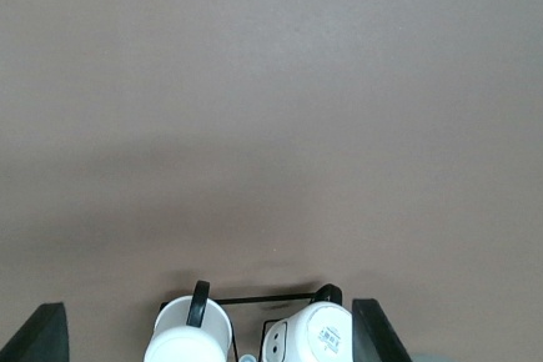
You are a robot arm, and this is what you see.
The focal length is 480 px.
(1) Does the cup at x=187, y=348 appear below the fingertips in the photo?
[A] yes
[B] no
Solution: [A] yes
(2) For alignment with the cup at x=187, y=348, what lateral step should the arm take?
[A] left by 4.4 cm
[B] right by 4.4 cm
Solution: [A] left by 4.4 cm
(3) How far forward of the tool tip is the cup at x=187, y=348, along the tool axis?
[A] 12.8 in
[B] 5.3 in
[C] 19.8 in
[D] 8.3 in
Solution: [A] 12.8 in
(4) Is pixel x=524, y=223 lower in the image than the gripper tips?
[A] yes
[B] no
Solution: [B] no
